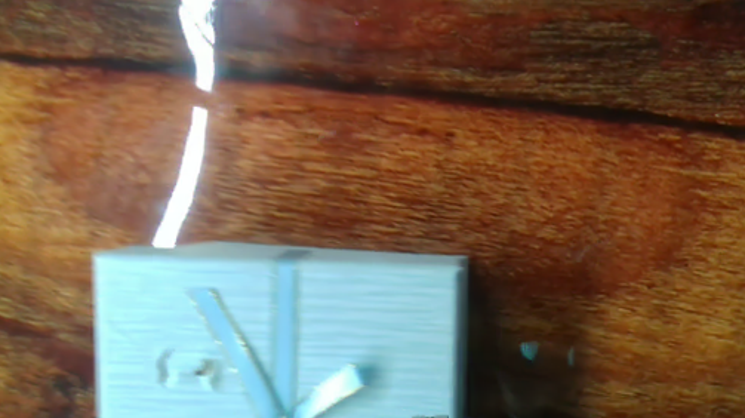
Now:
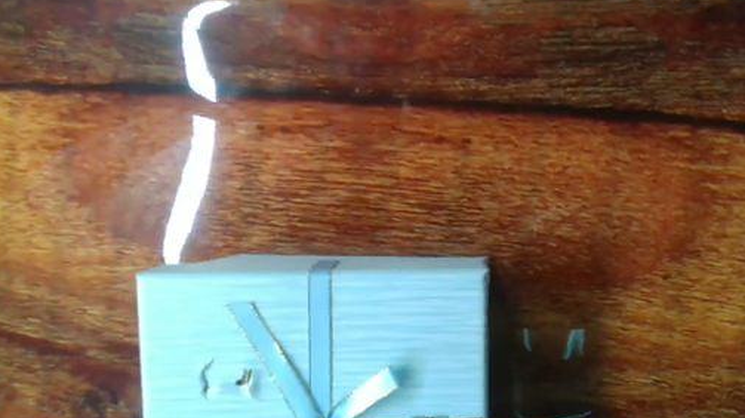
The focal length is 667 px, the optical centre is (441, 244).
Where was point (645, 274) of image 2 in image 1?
[629, 282]
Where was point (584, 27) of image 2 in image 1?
[574, 20]
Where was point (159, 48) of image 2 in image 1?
[140, 24]
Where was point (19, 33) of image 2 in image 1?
out of view
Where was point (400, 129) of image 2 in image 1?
[382, 119]
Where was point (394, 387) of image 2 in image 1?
[360, 386]
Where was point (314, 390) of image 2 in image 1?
[276, 385]
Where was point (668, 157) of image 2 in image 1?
[657, 161]
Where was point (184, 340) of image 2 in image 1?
[141, 326]
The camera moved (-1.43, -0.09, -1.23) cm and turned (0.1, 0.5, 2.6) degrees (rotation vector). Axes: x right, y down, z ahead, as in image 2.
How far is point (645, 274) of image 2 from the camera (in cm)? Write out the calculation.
Same point in image 1: (629, 282)
Lens distortion: small
Without the rotation = (629, 282) rotated by (-0.1, -0.5, -2.6) degrees = (624, 275)
Parallax in x = 624 - 645 = -21 px
Pixels from centre = 624 - 441 = 183 px
Depth = (focal length * move right - pixels from centre * move ahead) / parallax = (667 * (-1.43) - 183 * (-1.23)) / (-21) = (-953.81 - (-225.09)) / (-21) = -728.72 / (-21) = 34.7 cm
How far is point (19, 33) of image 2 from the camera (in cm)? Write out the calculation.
Same point in image 1: out of view, so can't triangulate
Estimated depth ~ 40.5 cm
